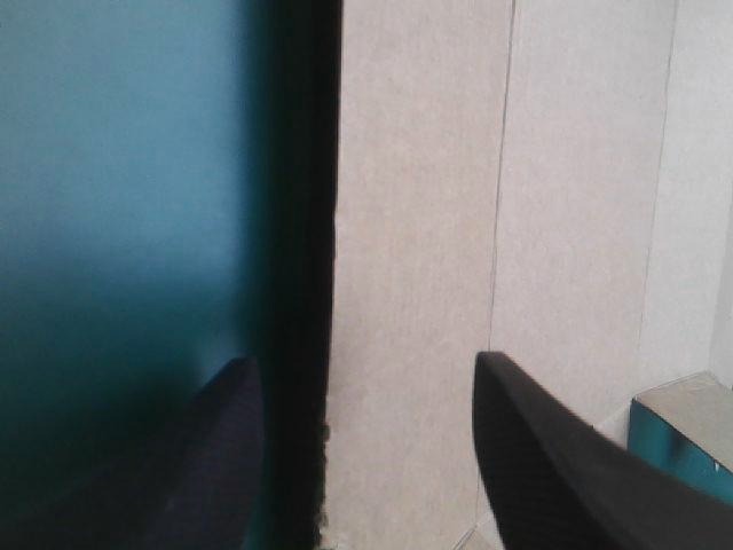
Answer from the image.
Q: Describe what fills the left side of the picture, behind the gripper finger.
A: It is a smooth, plain teal-blue surface.
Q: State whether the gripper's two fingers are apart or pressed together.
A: Apart
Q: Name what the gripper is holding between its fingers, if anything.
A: Nothing
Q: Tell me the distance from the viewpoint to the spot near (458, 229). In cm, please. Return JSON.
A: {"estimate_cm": 19.2}
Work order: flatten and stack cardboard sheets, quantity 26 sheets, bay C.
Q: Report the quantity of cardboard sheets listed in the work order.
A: The work order lists 26 sheets.
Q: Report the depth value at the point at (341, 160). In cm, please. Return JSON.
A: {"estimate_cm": 14.6}
